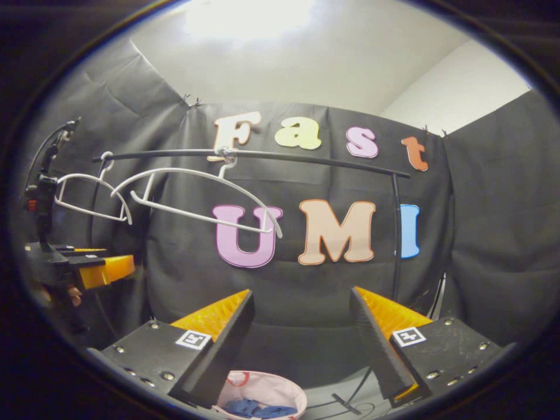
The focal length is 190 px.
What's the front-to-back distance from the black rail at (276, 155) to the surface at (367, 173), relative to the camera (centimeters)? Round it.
Around 45 centimeters deeper.
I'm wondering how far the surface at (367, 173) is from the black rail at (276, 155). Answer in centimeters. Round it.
About 65 centimeters.
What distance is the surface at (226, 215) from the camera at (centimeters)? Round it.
I'd estimate 83 centimeters.
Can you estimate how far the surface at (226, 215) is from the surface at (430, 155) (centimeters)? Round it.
About 142 centimeters apart.
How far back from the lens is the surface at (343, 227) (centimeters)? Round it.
Roughly 79 centimeters from the viewpoint.
